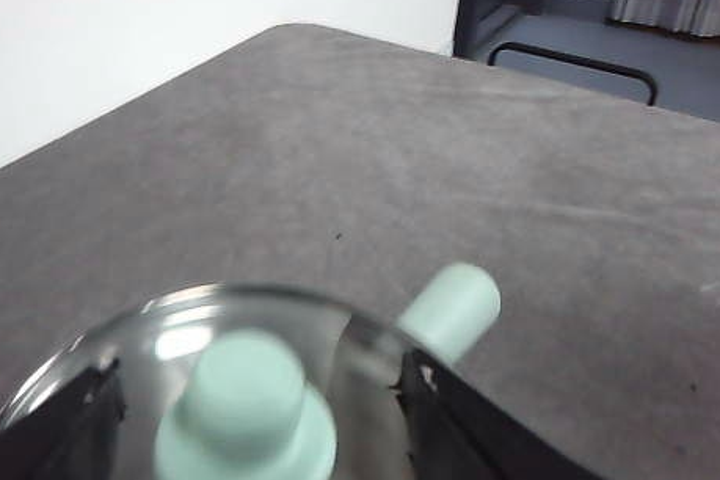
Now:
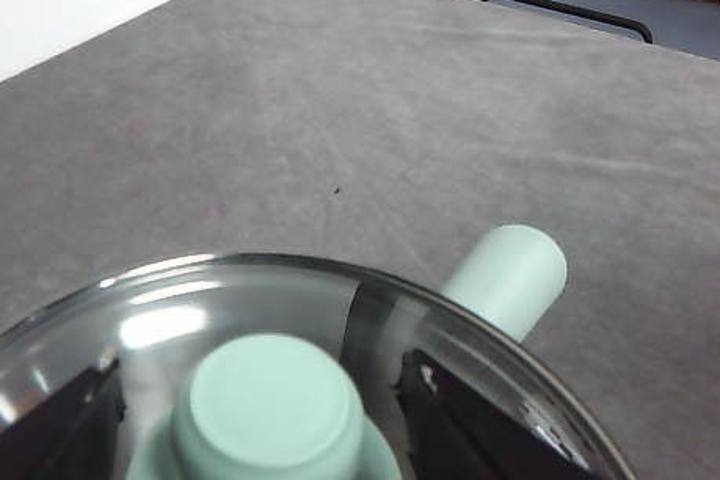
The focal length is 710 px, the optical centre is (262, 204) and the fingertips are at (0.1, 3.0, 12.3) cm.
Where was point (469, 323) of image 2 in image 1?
[407, 343]
